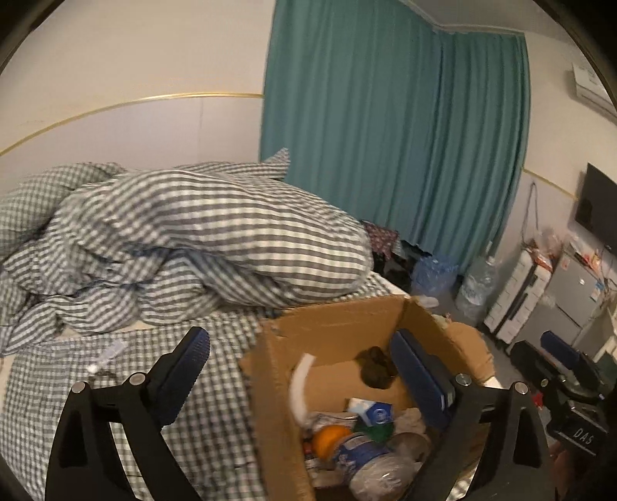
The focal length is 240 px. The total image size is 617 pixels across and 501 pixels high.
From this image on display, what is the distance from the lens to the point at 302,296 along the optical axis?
0.372 meters

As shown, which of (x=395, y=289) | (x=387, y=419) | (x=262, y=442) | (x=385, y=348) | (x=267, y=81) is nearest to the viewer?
(x=262, y=442)

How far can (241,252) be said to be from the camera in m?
0.343

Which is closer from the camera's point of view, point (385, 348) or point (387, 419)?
point (387, 419)

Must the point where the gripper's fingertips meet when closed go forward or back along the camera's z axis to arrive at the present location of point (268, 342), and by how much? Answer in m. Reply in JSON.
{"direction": "forward", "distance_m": 0.157}

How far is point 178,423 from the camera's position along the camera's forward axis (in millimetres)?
285

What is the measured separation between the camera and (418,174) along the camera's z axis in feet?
6.286

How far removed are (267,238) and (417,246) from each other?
2295mm

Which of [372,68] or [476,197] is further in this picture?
[476,197]

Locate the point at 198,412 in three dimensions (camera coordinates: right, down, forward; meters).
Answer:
(-0.166, 0.243, 0.311)

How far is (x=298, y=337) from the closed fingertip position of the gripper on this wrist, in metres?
0.245

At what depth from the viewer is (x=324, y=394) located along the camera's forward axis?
1.176ft

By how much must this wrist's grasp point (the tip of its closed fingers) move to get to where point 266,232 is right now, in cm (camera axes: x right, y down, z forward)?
(-4.8, -8.1, 21.5)

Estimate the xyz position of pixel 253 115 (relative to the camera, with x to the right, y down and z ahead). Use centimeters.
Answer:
(-25.2, -80.7, 109.0)

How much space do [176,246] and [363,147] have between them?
63.77 inches

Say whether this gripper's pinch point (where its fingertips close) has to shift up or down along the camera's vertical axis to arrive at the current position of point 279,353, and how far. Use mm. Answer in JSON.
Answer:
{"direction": "down", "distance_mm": 97}

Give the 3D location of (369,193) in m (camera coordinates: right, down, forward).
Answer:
(0.577, -0.589, 1.860)

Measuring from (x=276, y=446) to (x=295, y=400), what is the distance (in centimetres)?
14.4

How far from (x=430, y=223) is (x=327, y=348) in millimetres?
2123

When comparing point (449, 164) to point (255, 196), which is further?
point (449, 164)

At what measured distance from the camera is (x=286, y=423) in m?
0.194

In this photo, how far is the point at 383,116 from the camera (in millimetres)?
1497

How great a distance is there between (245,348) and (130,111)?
1231 millimetres

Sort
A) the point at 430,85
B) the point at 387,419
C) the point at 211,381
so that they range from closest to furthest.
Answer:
the point at 387,419 < the point at 211,381 < the point at 430,85

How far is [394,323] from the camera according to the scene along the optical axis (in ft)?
1.309

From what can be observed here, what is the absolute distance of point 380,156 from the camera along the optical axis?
1.692 m

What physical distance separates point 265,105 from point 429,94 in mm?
1551
